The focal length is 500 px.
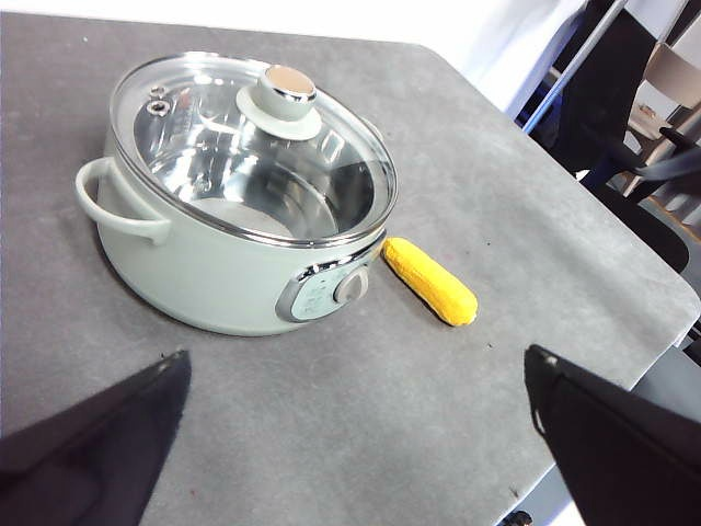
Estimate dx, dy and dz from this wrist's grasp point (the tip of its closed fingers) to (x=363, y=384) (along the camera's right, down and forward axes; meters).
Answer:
(0.004, 0.086, 0.333)

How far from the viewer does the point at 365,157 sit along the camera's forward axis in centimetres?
48.9

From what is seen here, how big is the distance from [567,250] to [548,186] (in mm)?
172

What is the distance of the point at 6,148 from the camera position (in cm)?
48.7

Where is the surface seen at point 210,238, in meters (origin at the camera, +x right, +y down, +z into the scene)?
(-0.101, -0.017, 0.340)

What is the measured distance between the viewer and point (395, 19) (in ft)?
3.469

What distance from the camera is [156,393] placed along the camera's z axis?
11.0 centimetres

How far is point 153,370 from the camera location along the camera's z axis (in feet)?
0.380

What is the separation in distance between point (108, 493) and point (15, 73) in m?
0.633

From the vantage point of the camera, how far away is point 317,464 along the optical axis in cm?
39.8

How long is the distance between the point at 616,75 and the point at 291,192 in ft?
5.084

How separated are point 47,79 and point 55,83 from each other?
1.1cm

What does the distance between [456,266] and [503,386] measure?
0.169 metres

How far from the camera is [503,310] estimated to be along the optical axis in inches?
24.36

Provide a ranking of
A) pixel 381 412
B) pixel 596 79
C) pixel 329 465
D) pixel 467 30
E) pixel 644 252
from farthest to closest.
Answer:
pixel 596 79 > pixel 467 30 > pixel 644 252 > pixel 381 412 > pixel 329 465

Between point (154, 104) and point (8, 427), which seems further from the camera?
point (154, 104)

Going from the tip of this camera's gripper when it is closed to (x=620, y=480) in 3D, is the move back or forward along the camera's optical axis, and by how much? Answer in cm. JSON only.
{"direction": "back", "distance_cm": 3.8}

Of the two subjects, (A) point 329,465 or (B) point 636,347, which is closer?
(A) point 329,465

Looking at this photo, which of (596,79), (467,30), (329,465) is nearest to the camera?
(329,465)

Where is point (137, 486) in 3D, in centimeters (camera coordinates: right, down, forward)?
(-4.6, 4.7, 10.5)

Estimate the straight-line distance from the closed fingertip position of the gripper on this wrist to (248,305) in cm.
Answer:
26.7

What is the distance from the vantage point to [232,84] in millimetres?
465

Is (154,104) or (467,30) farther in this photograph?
(467,30)

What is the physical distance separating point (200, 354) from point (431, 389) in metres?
0.222

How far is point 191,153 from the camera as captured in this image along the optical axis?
473 mm

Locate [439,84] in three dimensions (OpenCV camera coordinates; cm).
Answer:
(16.6, -36.6, 102.1)

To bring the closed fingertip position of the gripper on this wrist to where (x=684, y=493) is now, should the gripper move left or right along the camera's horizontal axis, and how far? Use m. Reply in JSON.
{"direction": "right", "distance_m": 0.052}
